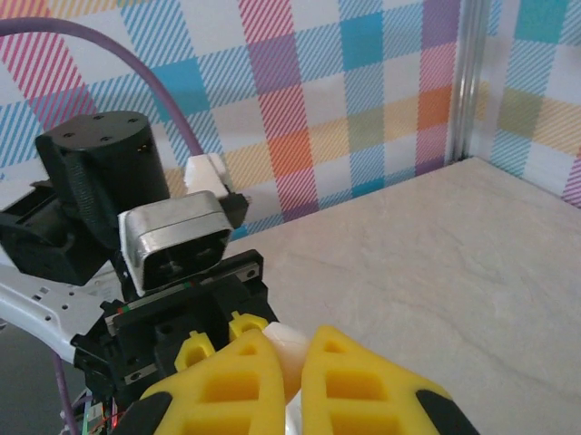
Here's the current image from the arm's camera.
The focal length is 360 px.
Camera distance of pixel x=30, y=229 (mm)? I'd say 250 mm.
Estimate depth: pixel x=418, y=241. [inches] Roughly 24.8 in.
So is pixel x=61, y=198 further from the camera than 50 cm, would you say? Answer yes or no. no
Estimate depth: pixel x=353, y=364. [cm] I'd say 7.2 cm.
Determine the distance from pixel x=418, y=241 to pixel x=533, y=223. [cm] Roughly 20.1 cm.
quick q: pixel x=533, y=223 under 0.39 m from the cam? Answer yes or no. no
